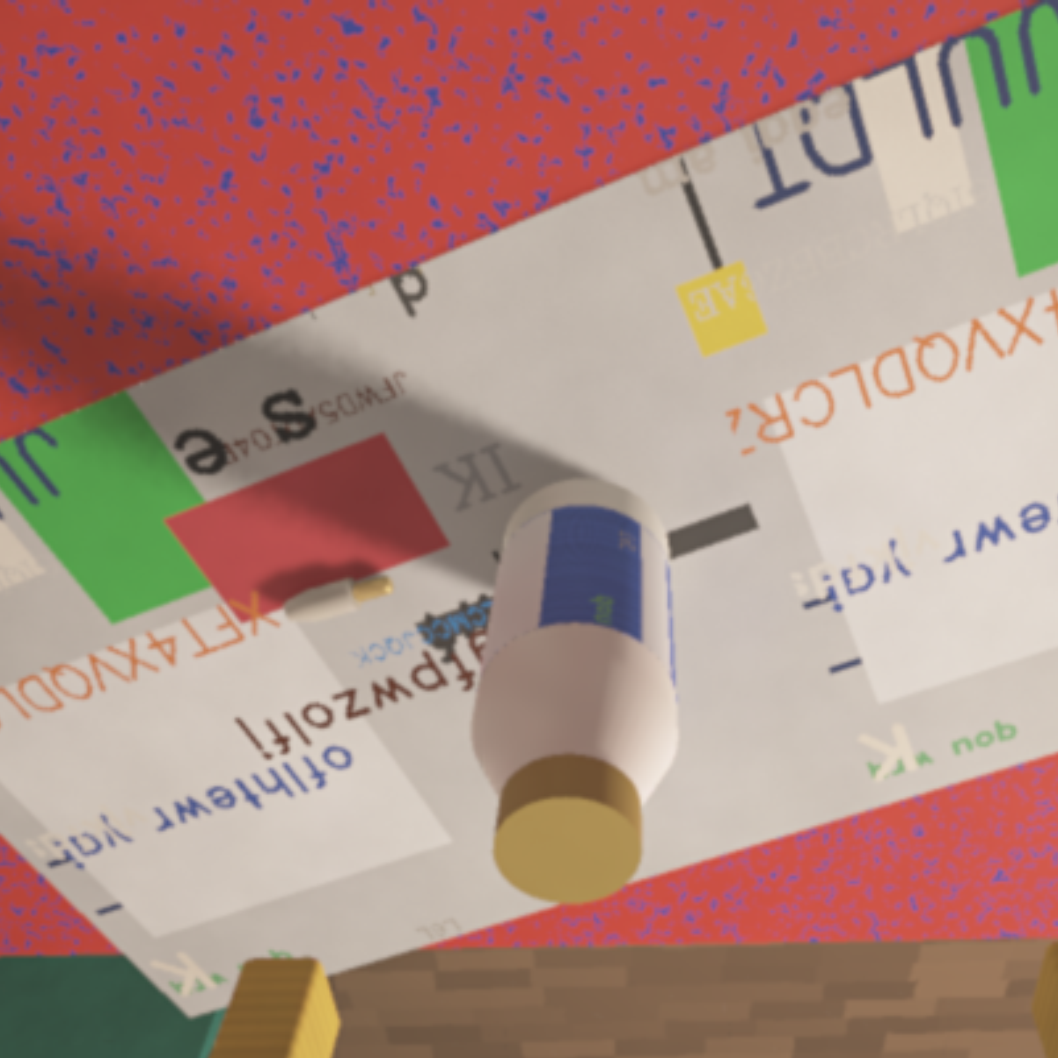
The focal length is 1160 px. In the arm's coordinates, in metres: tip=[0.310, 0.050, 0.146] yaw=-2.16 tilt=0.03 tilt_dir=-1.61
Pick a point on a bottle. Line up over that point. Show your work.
Bottle: pixel (576, 689)
Spot straight below the gripper: (652, 288)
Error right in the image ≈ -0.019 m
Error up in the image ≈ -0.055 m
Image right, in the arm's axes = (cos(yaw), sin(yaw)) = (cos(-2.16), sin(-2.16)) = (-0.556, -0.831)
Image up, in the arm's axes = (-sin(yaw), cos(yaw)) = (0.831, -0.556)
Move = error right * image right + error up * image up = -0.019 * (-0.556, -0.831) + (-0.055) * (0.831, -0.556) = (-0.035, 0.046) m
Target = tip + move = (0.310, 0.050) + (-0.035, 0.046) = (0.275, 0.096) m
Length of the move = sqrt((-0.035)^2 + 0.046^2) = 0.058 m
Lined up before moving (within 0.02 m)? 0.058 >= 0.02, so no
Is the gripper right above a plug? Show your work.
Plug: pixel (336, 600)
Spot straight below the gripper: (652, 288)
Error right in the image ≈ -0.091 m
Error up in the image ≈ -0.083 m
Image right, in the arm's axes = (cos(yaw), sin(yaw)) = (cos(-2.16), sin(-2.16)) = (-0.556, -0.831)
Image up, in the arm's axes = (-sin(yaw), cos(yaw)) = (0.831, -0.556)
Move = error right * image right + error up * image up = -0.091 * (-0.556, -0.831) + (-0.083) * (0.831, -0.556) = (-0.018, 0.122) m
Target = tip + move = (0.310, 0.050) + (-0.018, 0.122) = (0.292, 0.172) m
Length of the move = sqrt((-0.018)^2 + 0.122^2) = 0.123 m
Lined up (within 0.02 m)? 0.123 >= 0.02, so no
